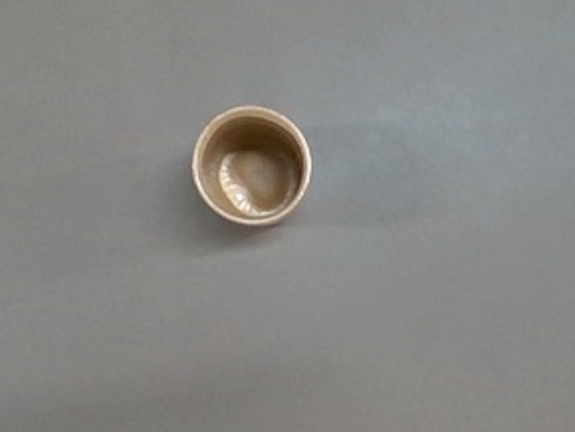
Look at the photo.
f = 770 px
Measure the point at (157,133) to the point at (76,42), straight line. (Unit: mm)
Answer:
99 mm
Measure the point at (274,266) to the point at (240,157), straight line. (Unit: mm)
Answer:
100 mm
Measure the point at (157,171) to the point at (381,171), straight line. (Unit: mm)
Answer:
189 mm
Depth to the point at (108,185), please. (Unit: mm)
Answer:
666 mm
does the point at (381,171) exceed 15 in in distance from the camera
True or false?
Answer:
true
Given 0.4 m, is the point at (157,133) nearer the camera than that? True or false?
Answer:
false
